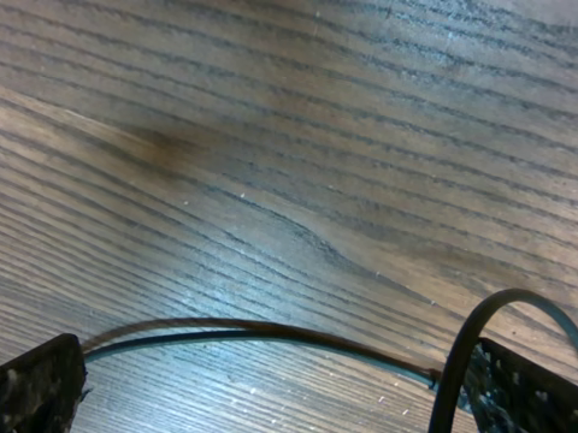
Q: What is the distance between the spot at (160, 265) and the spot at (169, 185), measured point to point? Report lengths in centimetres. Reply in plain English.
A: In the real scene, the spot at (160, 265) and the spot at (169, 185) are separated by 3.1 cm, point to point.
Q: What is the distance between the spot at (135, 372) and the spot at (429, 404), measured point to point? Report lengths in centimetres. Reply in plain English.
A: In the real scene, the spot at (135, 372) and the spot at (429, 404) are separated by 12.4 cm, point to point.
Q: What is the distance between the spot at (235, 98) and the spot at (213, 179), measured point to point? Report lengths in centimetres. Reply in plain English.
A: In the real scene, the spot at (235, 98) and the spot at (213, 179) are separated by 2.7 cm, point to point.
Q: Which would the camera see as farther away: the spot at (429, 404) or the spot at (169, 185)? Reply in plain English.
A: Given the spot at (429, 404) and the spot at (169, 185), the farther one from the lens is the spot at (429, 404).
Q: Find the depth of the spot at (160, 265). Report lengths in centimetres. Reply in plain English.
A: By my estimate, the spot at (160, 265) is 14.2 cm from the camera.
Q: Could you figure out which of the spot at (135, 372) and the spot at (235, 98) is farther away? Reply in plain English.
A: Ranking the spot at (135, 372) and the spot at (235, 98) by depth, the farther comes out as the spot at (135, 372).
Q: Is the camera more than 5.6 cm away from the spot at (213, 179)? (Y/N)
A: Y.
